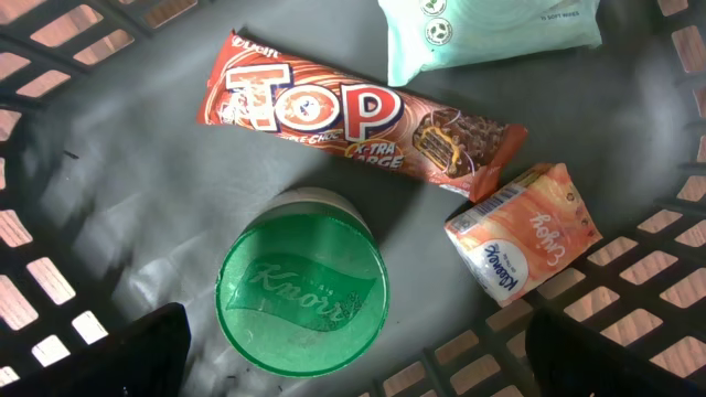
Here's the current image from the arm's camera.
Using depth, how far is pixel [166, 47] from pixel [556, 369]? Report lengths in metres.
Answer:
0.218
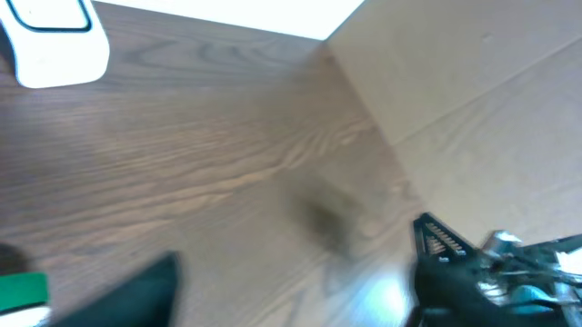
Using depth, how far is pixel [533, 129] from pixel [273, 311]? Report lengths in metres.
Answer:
0.745
